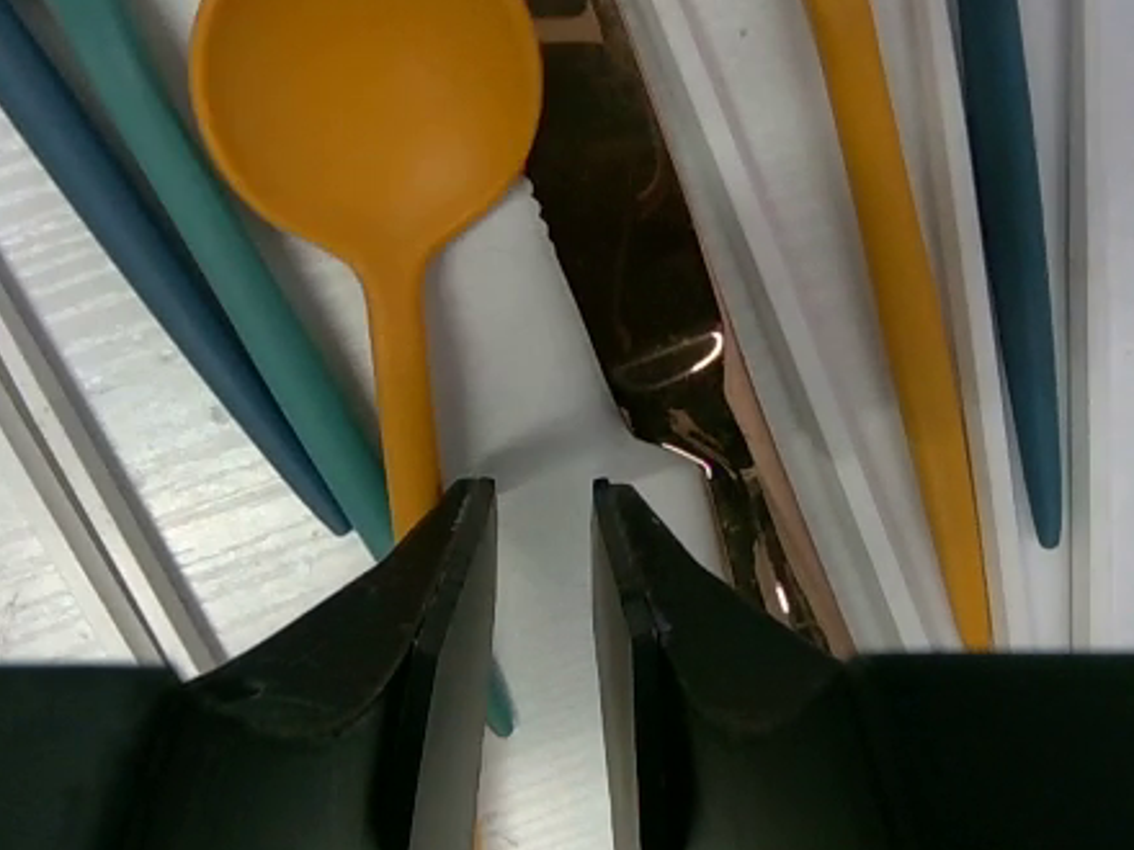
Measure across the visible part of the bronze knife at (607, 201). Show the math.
True span ≈ 1.8 cm
Edges: (547, 223), (673, 178)
Span in the image = √((673 − 547)² + (223 − 178)²) = 134 px
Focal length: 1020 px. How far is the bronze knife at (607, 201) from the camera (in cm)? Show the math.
Distance from the camera = focal length × true span ÷ span in the image = 1020 × 1.8 ÷ 134 = 13.7 cm
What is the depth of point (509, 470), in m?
0.154
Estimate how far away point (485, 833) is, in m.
0.183
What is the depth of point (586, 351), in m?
0.148
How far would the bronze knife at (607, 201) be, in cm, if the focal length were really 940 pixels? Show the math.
Distance from the camera = focal length × true span ÷ span in the image = 940 × 1.8 ÷ 134 = 12.6 cm
